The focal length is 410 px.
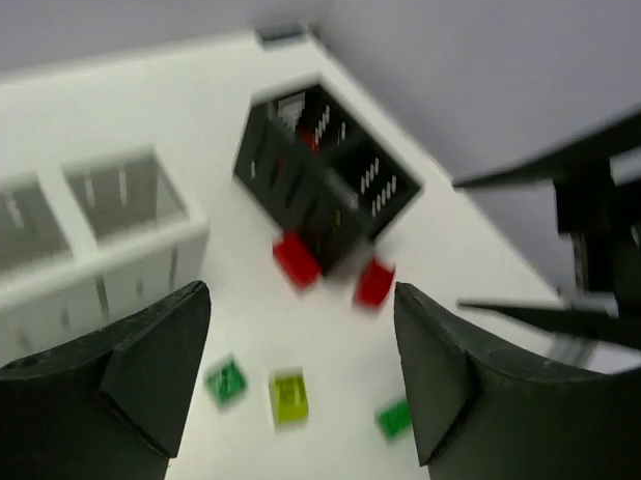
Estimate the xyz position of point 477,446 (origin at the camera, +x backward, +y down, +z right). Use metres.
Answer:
(-0.078, 0.040, 0.031)

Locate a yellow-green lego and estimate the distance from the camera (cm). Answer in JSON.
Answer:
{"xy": [289, 395], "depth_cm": 40.1}

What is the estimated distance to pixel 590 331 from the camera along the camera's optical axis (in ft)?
0.753

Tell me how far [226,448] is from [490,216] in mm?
580

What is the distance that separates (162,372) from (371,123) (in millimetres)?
640

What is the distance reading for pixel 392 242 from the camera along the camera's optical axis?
0.575m

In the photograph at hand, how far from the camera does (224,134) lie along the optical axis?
56.4 cm

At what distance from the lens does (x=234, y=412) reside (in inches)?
15.44

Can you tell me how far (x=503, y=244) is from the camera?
0.659 metres

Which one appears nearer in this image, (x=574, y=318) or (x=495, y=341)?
(x=495, y=341)

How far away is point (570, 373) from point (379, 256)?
0.487m

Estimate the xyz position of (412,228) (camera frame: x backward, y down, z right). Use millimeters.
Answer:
(-602, -17, 135)

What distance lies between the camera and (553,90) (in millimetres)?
584

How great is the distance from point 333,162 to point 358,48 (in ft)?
1.420

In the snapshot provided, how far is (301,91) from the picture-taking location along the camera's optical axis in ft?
1.575

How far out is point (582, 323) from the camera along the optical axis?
233mm

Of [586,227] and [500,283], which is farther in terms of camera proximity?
[500,283]

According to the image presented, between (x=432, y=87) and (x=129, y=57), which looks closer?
(x=129, y=57)
